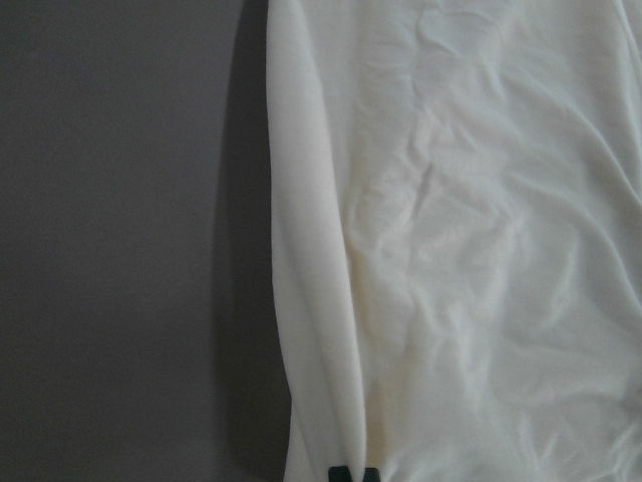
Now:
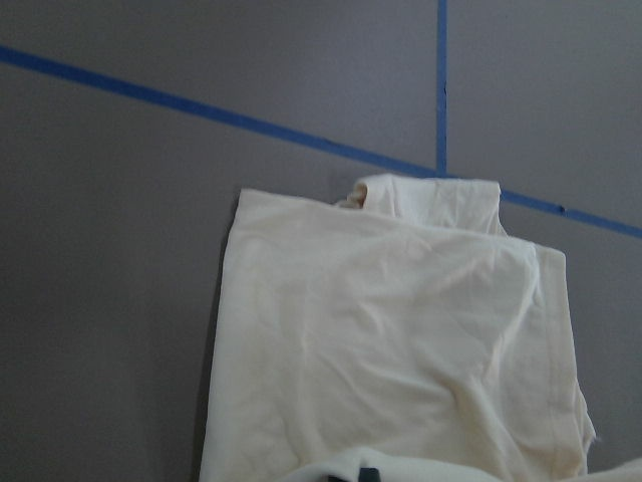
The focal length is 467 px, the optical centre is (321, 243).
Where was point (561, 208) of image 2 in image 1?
out of view
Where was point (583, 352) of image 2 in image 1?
out of view
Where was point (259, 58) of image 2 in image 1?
out of view
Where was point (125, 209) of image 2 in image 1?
out of view
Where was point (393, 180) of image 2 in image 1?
out of view
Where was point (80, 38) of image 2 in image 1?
out of view
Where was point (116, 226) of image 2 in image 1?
out of view
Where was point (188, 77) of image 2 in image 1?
out of view
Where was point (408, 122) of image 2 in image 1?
out of view
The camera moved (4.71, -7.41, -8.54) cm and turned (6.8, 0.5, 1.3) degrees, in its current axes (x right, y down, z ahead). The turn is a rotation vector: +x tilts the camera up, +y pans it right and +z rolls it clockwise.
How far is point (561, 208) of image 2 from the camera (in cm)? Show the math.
In image 1: out of view, so can't triangulate
Depth ~ 42.6 cm
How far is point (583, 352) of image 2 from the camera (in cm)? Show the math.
In image 1: out of view, so can't triangulate
Depth ~ 39.5 cm
